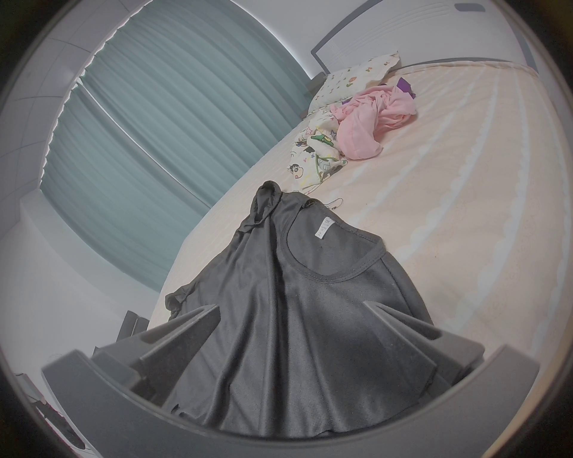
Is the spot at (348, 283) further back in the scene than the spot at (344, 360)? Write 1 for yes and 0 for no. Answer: 1
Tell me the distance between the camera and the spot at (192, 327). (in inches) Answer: 2.4 inches
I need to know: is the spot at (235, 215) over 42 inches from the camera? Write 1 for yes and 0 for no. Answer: 0
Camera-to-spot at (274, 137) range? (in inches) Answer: 55.7 inches
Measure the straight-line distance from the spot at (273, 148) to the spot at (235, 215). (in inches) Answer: 29.7 inches
